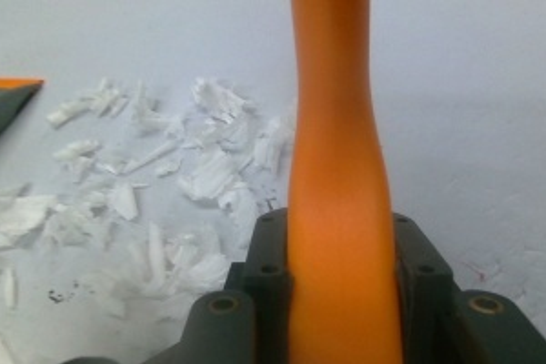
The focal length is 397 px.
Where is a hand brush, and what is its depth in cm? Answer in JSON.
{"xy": [341, 226], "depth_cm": 8.2}
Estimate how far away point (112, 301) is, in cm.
19.9
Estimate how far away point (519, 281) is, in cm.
15.4
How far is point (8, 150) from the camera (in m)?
0.295
